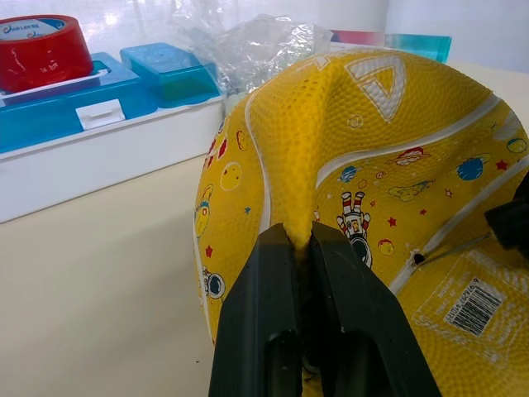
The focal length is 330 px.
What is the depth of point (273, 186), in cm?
9.0
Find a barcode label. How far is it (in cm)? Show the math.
Location: (478, 302)
Opposite edges: (459, 298), (490, 318)
Apparent span = √((490 − 459)² + (318 − 298)²) = 37 px
Actual span ≈ 1.5 cm
Depth = focal length × actual span ÷ apparent span = 330 × 1.5 ÷ 37 = 13.4 cm
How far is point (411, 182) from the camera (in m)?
0.154
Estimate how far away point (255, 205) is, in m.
0.105
